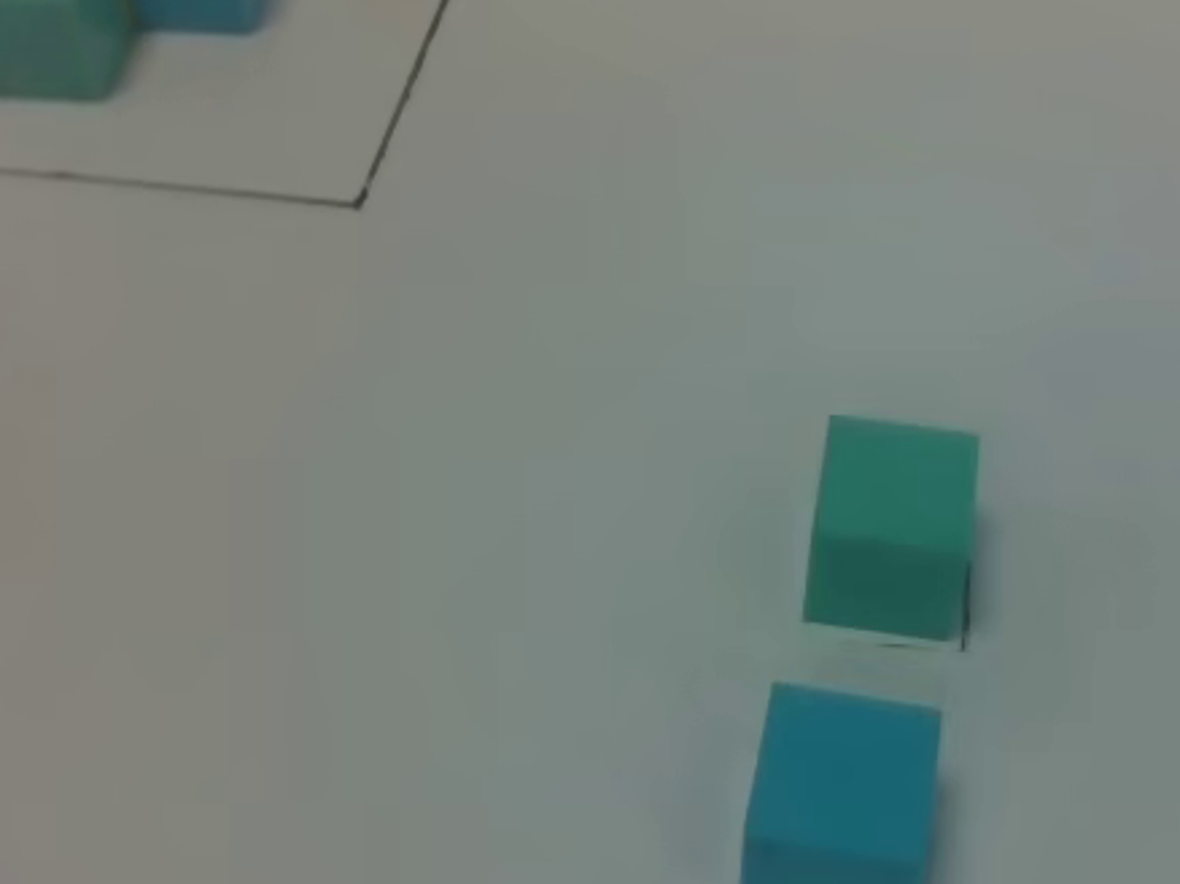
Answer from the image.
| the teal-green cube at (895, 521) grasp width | 0.04 meters. |
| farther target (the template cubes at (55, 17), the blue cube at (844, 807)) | The template cubes. |
